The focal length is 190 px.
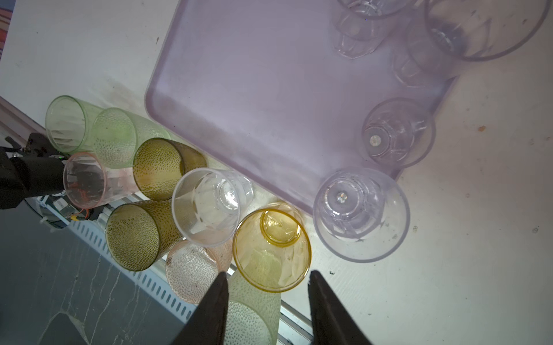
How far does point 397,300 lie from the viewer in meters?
0.260

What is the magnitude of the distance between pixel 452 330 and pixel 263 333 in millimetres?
257

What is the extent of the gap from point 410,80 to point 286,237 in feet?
0.826

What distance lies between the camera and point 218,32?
28.9 cm

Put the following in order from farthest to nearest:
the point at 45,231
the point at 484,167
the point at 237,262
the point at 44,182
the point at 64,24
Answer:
the point at 45,231, the point at 64,24, the point at 44,182, the point at 484,167, the point at 237,262

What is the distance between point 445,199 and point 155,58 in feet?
1.511

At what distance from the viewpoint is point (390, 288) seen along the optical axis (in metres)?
0.261

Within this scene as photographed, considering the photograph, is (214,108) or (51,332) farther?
(51,332)

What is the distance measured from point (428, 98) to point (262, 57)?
22.0cm

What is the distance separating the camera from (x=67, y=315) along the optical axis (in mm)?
379

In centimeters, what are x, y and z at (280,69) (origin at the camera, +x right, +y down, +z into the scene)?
(2.2, -13.6, 27.3)

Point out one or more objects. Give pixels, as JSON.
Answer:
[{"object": "amber-yellow tumbler", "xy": [272, 250]}]

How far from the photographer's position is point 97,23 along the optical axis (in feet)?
1.103

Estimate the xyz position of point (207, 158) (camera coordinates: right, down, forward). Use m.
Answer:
(-0.091, -0.019, 0.305)

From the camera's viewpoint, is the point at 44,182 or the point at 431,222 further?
the point at 44,182

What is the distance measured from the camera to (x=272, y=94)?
27.7 cm

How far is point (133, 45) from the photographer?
323mm

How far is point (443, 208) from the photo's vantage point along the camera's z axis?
0.243 m
